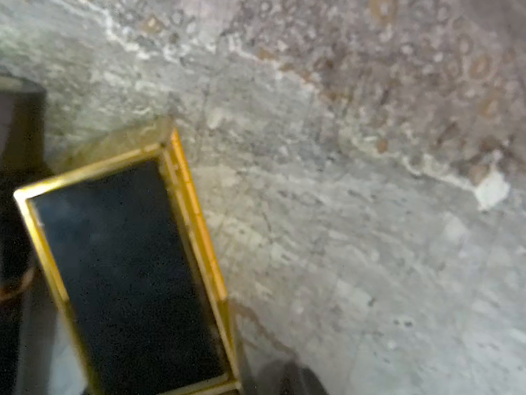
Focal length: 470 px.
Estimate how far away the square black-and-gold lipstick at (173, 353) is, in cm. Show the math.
True size ≈ 2.5 cm
Endpoints: (87, 380), (236, 334)
Size in the image = √((236 - 87)² + (380 - 334)²) = 156 px
Depth = focal length · true size / size in the image = 470 · 2.5 / 156 = 7.5 cm
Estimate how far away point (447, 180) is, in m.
0.090
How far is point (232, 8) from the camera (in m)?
0.084
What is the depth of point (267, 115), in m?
0.087
